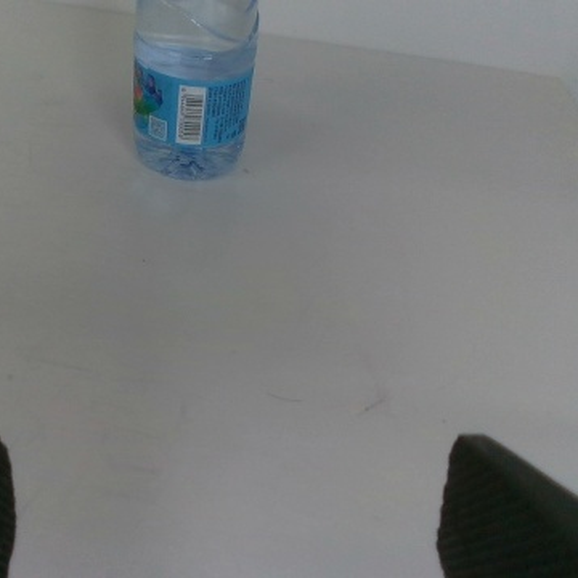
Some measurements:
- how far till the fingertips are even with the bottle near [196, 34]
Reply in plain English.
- In the gripper's forward direction, the gap from the tips to the bottle near [196, 34] measures 28.1 cm.
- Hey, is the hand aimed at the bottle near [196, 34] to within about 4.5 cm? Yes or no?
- no
